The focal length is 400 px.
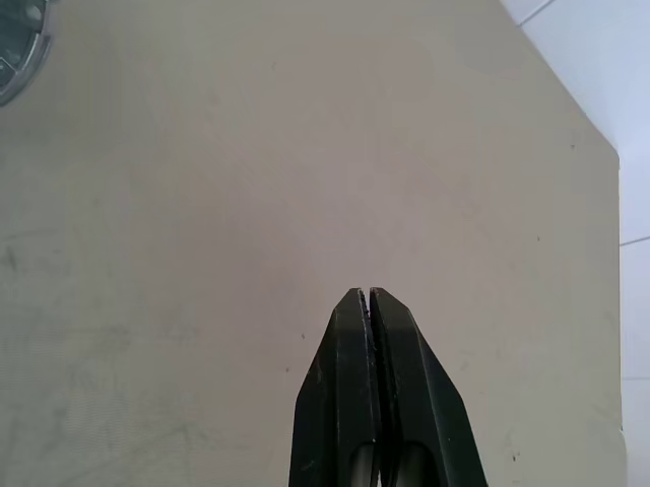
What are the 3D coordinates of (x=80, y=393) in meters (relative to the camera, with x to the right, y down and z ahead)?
(-0.074, 0.048, 0.121)

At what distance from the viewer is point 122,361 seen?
0.422ft

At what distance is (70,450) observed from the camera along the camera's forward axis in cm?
11.5

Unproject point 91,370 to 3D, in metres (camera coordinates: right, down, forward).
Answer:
(-0.072, 0.042, 0.124)

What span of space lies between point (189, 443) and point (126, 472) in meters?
0.019

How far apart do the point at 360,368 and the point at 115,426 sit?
0.095 metres

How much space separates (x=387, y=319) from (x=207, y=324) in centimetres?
8.4

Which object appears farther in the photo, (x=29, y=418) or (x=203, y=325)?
(x=203, y=325)

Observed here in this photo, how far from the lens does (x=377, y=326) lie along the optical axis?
8.2 centimetres

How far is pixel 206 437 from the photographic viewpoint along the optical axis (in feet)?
0.425

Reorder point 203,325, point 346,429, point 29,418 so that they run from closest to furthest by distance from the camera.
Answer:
point 346,429 → point 29,418 → point 203,325

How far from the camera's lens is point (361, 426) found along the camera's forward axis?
2.41 inches

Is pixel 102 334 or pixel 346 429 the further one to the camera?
pixel 102 334

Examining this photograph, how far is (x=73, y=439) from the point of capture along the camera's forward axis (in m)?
0.116

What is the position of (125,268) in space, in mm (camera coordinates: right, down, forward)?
(-68, 10, 138)

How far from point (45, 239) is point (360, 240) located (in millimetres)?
136

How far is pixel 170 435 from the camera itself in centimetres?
12.7

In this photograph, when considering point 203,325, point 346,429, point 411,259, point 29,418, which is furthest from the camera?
point 411,259

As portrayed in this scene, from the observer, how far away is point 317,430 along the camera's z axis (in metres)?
0.063

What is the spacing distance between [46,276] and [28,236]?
1.4 cm

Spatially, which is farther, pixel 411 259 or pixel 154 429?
pixel 411 259

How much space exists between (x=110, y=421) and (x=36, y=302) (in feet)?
0.143

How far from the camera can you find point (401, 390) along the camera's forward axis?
2.59 inches
